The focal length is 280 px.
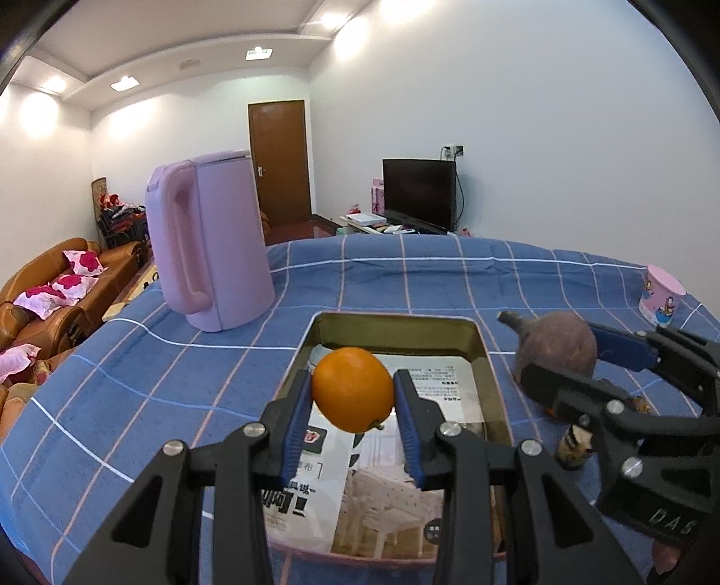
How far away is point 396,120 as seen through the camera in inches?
73.79

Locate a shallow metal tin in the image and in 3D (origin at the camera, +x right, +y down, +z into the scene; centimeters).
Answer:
(392, 321), at (3.6, 1.2, 24.8)

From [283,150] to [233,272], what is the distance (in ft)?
13.746

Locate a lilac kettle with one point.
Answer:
(212, 239)

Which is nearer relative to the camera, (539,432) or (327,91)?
(539,432)

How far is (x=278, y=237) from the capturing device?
3.547 metres

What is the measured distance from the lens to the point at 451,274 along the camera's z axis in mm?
376

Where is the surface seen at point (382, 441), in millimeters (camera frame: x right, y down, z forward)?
(22, 97, 181)

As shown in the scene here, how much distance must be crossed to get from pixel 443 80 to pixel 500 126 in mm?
580

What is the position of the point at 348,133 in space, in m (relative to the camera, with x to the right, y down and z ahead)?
(-0.037, -1.949, 2.639)

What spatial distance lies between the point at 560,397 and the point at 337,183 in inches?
140.44

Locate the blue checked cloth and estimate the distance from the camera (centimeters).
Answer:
(158, 383), 22.8 centimeters

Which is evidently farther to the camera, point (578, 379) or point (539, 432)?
point (539, 432)

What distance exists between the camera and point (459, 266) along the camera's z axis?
377 millimetres

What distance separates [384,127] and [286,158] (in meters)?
2.245

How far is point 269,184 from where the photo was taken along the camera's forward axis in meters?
3.788

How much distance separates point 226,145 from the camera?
10.505ft

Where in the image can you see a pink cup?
(662, 293)

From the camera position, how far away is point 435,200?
1587 mm

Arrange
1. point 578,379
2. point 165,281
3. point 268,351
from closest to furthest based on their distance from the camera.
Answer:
point 578,379, point 165,281, point 268,351

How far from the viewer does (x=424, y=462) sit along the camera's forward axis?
0.225 feet
